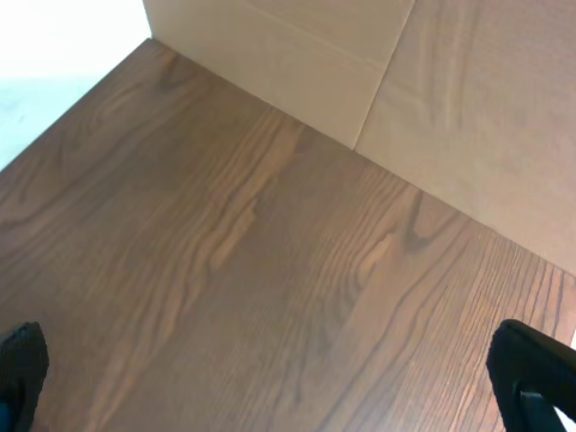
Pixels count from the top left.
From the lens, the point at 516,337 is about 8.9 cm away.
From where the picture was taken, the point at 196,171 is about 58.5 cm away.
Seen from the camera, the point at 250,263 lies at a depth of 53.4 cm.
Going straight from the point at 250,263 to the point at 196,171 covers 16.7 cm.
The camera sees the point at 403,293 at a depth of 53.5 cm.
